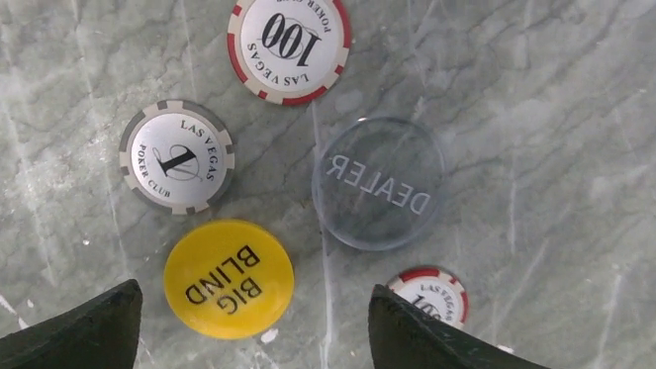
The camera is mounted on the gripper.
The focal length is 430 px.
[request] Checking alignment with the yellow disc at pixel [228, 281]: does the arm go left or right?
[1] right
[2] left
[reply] 2
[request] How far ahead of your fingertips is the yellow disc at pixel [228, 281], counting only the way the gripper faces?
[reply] 11 mm
